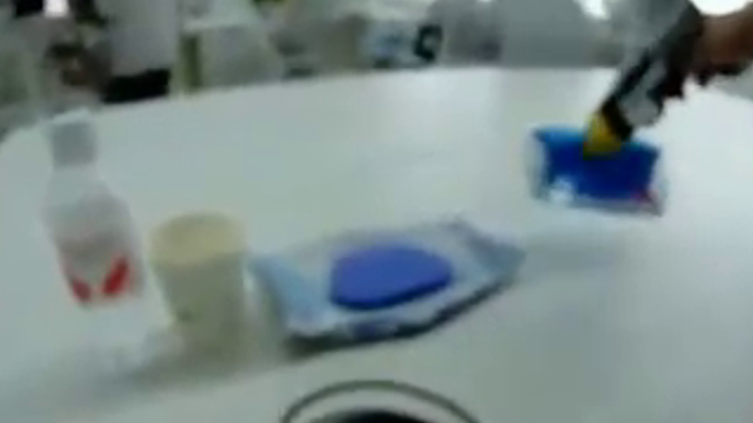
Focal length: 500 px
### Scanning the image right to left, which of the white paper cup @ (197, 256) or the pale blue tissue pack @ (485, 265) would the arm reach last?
the white paper cup

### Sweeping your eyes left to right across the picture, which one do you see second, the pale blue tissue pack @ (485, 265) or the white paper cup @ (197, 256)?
the pale blue tissue pack

